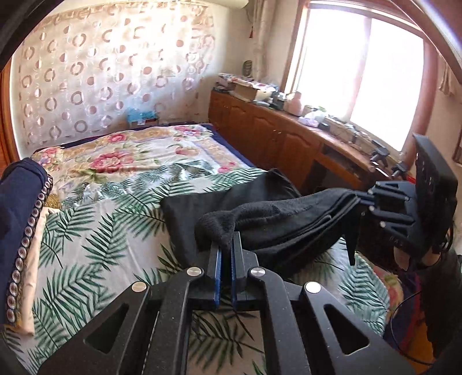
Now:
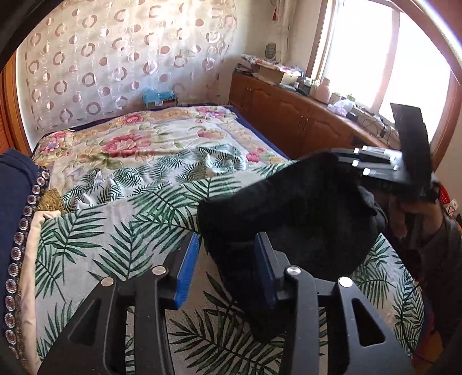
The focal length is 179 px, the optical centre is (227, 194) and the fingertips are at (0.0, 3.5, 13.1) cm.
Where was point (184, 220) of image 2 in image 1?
[149, 211]
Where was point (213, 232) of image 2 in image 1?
[167, 217]
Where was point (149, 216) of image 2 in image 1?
[126, 209]
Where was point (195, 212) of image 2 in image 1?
[158, 206]
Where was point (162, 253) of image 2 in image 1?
[133, 232]
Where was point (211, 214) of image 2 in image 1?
[167, 206]
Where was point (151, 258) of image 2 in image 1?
[125, 235]
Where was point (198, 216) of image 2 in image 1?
[159, 209]
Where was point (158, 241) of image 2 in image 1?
[131, 225]
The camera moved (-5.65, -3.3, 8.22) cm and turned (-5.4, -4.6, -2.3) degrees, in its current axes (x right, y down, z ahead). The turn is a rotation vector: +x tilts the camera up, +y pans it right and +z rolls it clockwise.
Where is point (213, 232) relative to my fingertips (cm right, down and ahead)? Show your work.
Match in image 1: (167, 217)
Lens distortion: small
With the camera's turn undone = (167, 217) rotated by (5.4, 4.6, 2.3) degrees = (182, 198)
Shift in y = 198 − 232 = -34 px
Pixels from centre = 198 − 194 = 4 px
Depth = (focal length × move down − pixels from centre × move ahead) / shift = (179 × (-3.3) − 4 × 8.22) / (-34) = (-590.7 − 32.88) / (-34) = -623.58 / (-34) = 18.3 cm
Right of the camera = (x − centre x) × depth / focal length = (213 − 227) × 18.3 / 179 = -1.4 cm
Down from the camera = (y − centre y) × depth / focal length = (232 − 194) × 18.3 / 179 = 3.9 cm
Offset = (right, down, depth) − fingertips = (-1.4, 3.9, 18.3) − (0.0, 3.5, 13.1) = (-1.4, 0.4, 5.2) cm
Between the fingers? no
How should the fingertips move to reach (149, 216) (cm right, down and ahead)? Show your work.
Match in image 1: (126, 209)
Lens distortion: large, but it has little effect on this depth
With the camera's turn undone = (126, 209) rotated by (5.4, 4.6, 2.3) degrees = (144, 188)
Shift in y = 188 − 216 = -28 px
Pixels from centre = 188 − 194 = -6 px
Depth = (focal length × move down − pixels from centre × move ahead) / shift = (179 × (-3.3) − (-6) × 8.22) / (-28) = (-590.7 − (-49.32)) / (-28) = -541.38 / (-28) = 19.3 cm
Right of the camera ≈ -9.1 cm
Down from the camera ≈ 2.7 cm
Offset = (right, down, depth) − fingertips = (-9.1, 2.7, 19.3) − (0.0, 3.5, 13.1) = (-9.1, -0.8, 6.2) cm
Between the fingers? no
